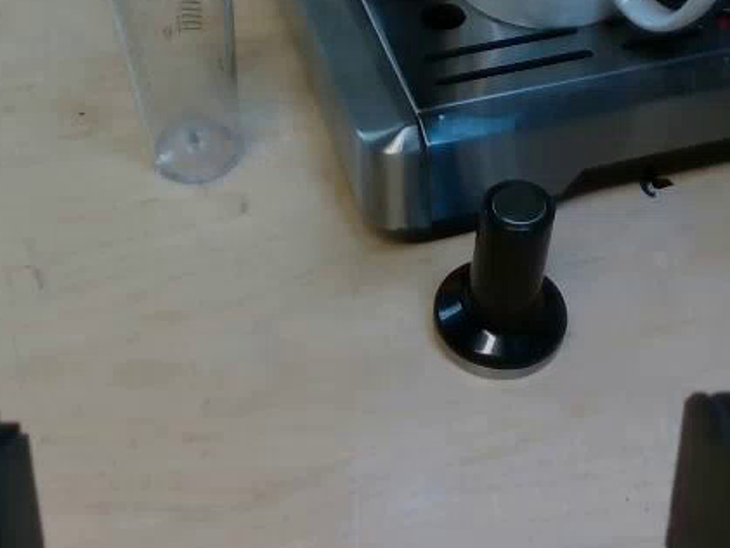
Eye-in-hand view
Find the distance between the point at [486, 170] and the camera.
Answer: around 40.7 cm
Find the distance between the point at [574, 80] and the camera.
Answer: around 41.1 cm
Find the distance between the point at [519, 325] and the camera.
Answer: around 38.4 cm
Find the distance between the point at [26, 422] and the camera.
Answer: around 37.5 cm
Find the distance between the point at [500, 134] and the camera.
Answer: around 39.8 cm
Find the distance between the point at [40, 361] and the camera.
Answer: around 39.2 cm
